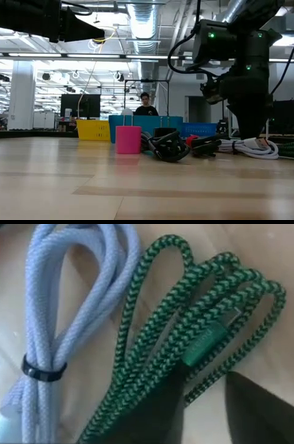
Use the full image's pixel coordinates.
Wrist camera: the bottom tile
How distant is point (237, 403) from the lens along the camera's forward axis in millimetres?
88

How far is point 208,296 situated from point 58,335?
5.1 cm

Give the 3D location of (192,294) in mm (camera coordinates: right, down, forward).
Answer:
(14, -12, 96)

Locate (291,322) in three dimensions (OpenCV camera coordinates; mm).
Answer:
(48, -4, 98)

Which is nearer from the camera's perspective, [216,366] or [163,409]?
[163,409]

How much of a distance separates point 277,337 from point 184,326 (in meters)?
0.03

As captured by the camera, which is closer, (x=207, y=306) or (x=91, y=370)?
(x=207, y=306)

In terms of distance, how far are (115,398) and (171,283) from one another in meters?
0.04

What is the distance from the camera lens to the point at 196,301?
9.4 centimetres

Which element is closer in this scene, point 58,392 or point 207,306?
point 207,306

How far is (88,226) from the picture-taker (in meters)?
0.10

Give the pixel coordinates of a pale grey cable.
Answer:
[56, 337]

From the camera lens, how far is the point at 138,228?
0.10m

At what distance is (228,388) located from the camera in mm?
100

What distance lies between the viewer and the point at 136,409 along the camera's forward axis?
76 mm

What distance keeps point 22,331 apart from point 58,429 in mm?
42

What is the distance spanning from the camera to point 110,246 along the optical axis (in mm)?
93

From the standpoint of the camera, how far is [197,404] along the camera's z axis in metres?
0.11
